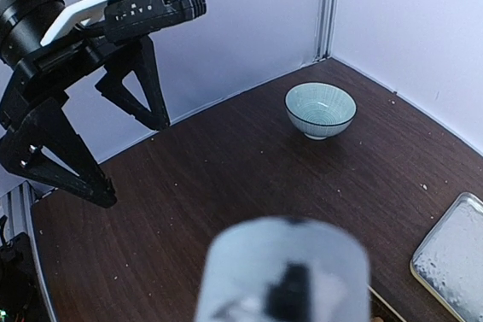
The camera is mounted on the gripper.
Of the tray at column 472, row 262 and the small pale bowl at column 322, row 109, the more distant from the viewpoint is the small pale bowl.
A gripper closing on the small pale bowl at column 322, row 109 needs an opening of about 0.106 metres.
